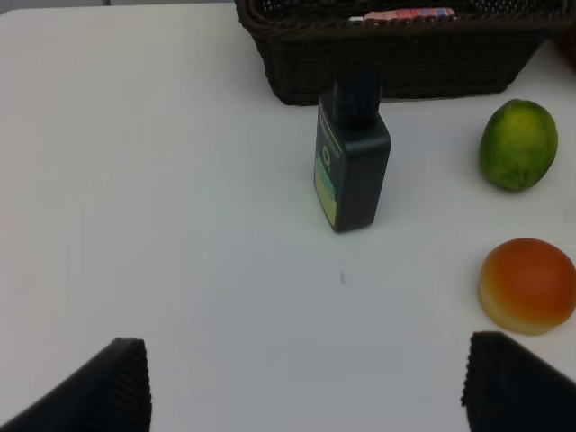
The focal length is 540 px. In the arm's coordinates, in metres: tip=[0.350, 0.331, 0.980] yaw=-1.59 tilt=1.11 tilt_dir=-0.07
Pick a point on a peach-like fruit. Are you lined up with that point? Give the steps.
Peach-like fruit: at (526, 285)
Where the gripper would land if lowered straight down: below the picture
Error right in the picture ≈ 0.164 m
Error up in the picture ≈ 0.137 m
Picture right, in the arm's axes = (cos(yaw), sin(yaw)) = (cos(-1.59), sin(-1.59)) = (-0.019, -1.000)
Picture up, in the arm's axes = (-sin(yaw), cos(yaw)) = (1.000, -0.019)
Move = error right × picture right + error up × picture up = 0.164 × (-0.019, -1.000) + 0.137 × (1.000, -0.019) = (0.134, -0.167) m
Goal = tip + move = (0.350, 0.331) + (0.134, -0.167) = (0.484, 0.164) m
Length of the move = √(0.134² + (-0.167)²) = 0.214 m
Lined up (within 0.02 m)? 0.214 ≥ 0.02, so no
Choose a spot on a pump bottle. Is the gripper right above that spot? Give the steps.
Pump bottle: at (353, 161)
Where the gripper would land if lowered straight down: below the picture
Error right in the picture ≈ 0.051 m
Error up in the picture ≈ 0.202 m
Picture right, in the arm's axes = (cos(yaw), sin(yaw)) = (cos(-1.59), sin(-1.59)) = (-0.019, -1.000)
Picture up, in the arm's axes = (-sin(yaw), cos(yaw)) = (1.000, -0.019)
Move = error right × picture right + error up × picture up = 0.051 × (-0.019, -1.000) + 0.202 × (1.000, -0.019) = (0.201, -0.055) m
Goal = tip + move = (0.350, 0.331) + (0.201, -0.055) = (0.551, 0.276) m
Length of the move = √(0.201² + (-0.055)²) = 0.208 m
Lined up (within 0.02 m)? 0.208 ≥ 0.02, so no
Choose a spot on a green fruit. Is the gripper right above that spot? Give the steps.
Green fruit: at (517, 144)
Where the gripper would land if lowered straight down: below the picture
Error right in the picture ≈ 0.189 m
Error up in the picture ≈ 0.262 m
Picture right, in the arm's axes = (cos(yaw), sin(yaw)) = (cos(-1.59), sin(-1.59)) = (-0.019, -1.000)
Picture up, in the arm's axes = (-sin(yaw), cos(yaw)) = (1.000, -0.019)
Move = error right × picture right + error up × picture up = 0.189 × (-0.019, -1.000) + 0.262 × (1.000, -0.019) = (0.258, -0.194) m
Goal = tip + move = (0.350, 0.331) + (0.258, -0.194) = (0.608, 0.137) m
Length of the move = √(0.258² + (-0.194)²) = 0.323 m
Lined up (within 0.02 m)? 0.323 ≥ 0.02, so no
